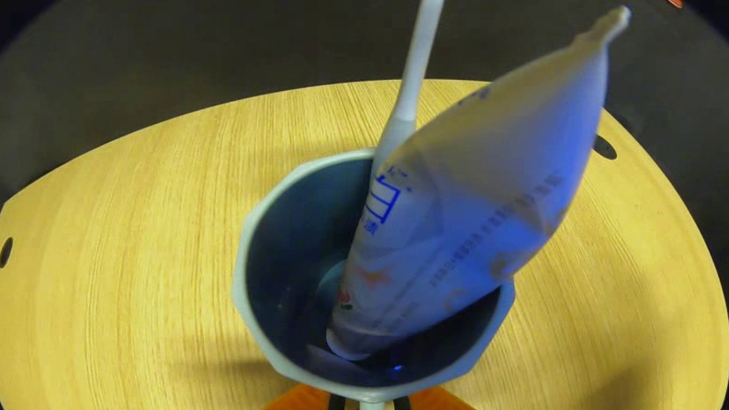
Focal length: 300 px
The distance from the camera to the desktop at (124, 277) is 25.3 centimeters.
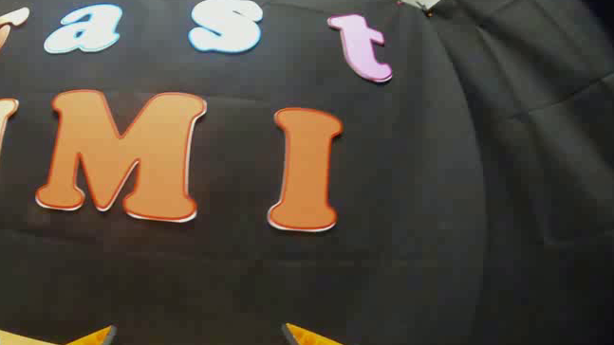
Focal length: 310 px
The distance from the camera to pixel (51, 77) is 51.3 centimeters.
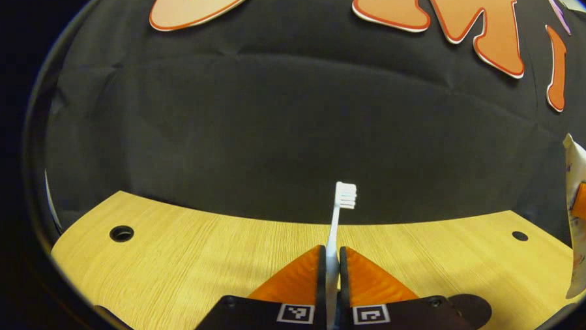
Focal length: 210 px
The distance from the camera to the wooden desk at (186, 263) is 26.2 centimeters.
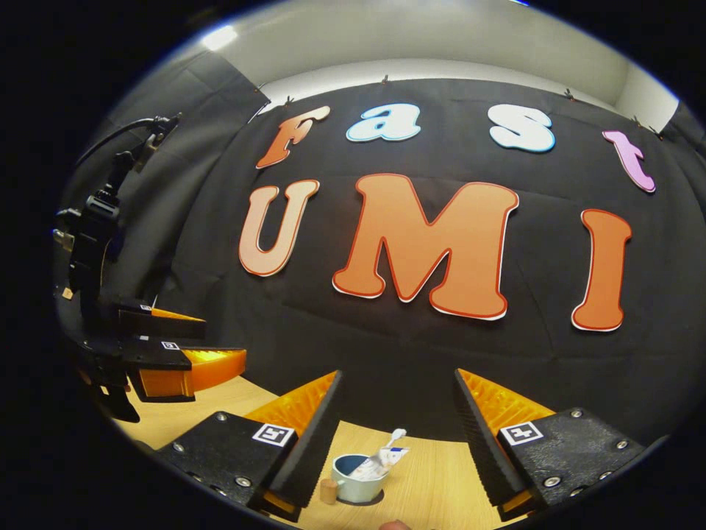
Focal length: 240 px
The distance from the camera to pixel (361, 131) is 60.9 centimeters.
